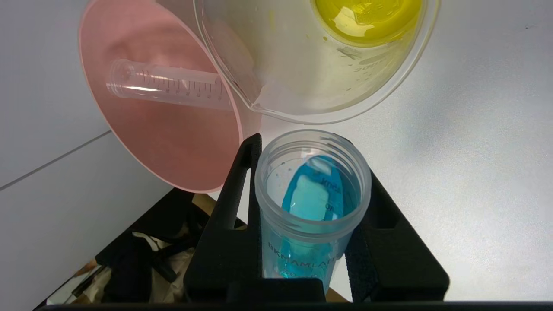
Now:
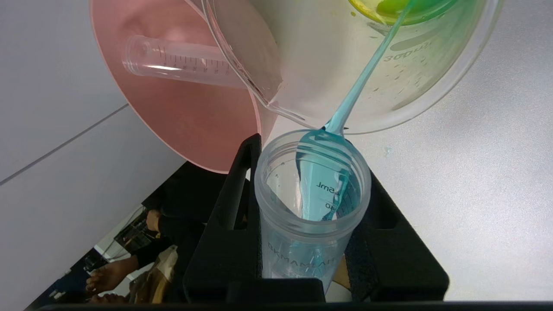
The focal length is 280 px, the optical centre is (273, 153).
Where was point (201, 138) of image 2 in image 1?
[181, 160]
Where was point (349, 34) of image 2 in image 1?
[322, 59]
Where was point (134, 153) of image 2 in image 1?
[108, 185]
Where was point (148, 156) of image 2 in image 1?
[122, 190]
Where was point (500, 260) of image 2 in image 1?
[475, 273]
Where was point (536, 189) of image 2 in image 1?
[496, 197]
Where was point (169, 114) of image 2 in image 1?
[149, 137]
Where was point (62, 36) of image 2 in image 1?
[45, 61]
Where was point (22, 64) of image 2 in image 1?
out of view
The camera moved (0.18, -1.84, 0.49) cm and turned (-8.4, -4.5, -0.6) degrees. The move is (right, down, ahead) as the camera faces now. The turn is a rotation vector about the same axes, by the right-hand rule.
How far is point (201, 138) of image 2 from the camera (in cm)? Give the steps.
Match in image 1: (181, 160)
Lens distortion: small
Corrected for the turn = (181, 160) rotated by (8.4, 4.5, 0.6) degrees = (204, 118)
Parallax in y = 118 − 138 = -20 px
Pixels from centre = 118 − 153 = -35 px
Depth = (focal length × move down − pixels from centre × move ahead) / parallax = (280 × (-1.84) − (-35) × 0.49) / (-20) = (-515.2 − (-17.15)) / (-20) = -498.05 / (-20) = 24.9 cm
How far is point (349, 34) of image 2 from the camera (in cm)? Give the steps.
Match in image 1: (322, 59)
Lens distortion: small
Corrected for the turn = (322, 59) rotated by (8.4, 4.5, 0.6) degrees = (350, 9)
Parallax in y = 9 − 34 = -25 px
Pixels from centre = 9 − 153 = -144 px
Depth = (focal length × move down − pixels from centre × move ahead) / parallax = (280 × (-1.84) − (-144) × 0.49) / (-25) = (-515.2 − (-70.56)) / (-25) = -444.64 / (-25) = 17.8 cm
